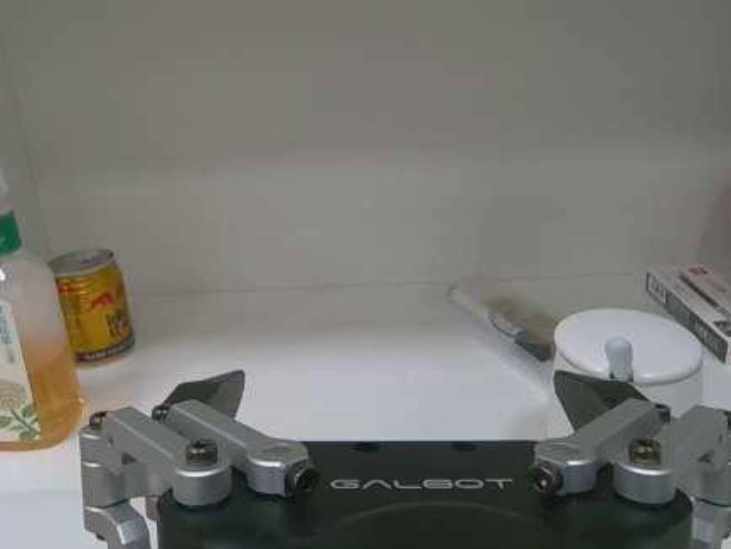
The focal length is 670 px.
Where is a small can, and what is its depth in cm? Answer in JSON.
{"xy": [91, 293], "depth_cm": 57.0}
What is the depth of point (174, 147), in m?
0.68
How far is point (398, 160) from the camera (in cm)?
67.5
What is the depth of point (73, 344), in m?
0.58
